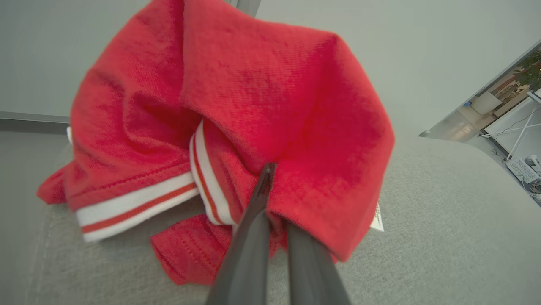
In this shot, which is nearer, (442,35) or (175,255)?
(175,255)

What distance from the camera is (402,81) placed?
0.631 meters

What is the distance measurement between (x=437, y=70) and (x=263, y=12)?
0.587 metres

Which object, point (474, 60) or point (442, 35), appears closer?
point (442, 35)

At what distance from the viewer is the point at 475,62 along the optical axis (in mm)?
638

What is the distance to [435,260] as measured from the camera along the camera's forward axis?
0.195 metres

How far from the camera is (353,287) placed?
14.5 cm

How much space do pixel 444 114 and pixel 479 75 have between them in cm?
18.6

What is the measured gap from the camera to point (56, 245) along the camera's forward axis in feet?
0.398

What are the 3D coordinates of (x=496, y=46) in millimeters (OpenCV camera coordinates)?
(705, -329, 599)

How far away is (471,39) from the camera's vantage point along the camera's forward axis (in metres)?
0.557

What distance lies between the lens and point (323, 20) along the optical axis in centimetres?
42.9

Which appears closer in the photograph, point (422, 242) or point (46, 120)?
point (422, 242)

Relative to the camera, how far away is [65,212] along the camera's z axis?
0.133m

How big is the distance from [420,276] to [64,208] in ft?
0.925

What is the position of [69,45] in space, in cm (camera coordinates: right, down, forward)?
(-34.8, -18.4, 34.0)

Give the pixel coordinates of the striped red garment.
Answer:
(274, 106)

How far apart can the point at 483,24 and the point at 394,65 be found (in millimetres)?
258
